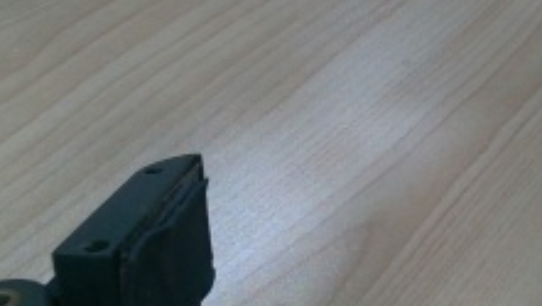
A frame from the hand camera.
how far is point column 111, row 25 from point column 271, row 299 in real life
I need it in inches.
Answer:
Close to 5 inches.
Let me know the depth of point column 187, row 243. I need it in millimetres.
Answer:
Point column 187, row 243 sits about 97 millimetres away.
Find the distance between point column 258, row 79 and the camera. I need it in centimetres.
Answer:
Somewhere near 20 centimetres.
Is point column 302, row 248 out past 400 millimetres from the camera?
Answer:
Nope.
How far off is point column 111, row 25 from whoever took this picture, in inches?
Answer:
Its depth is about 8 inches.
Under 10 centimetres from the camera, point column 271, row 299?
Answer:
Nope.
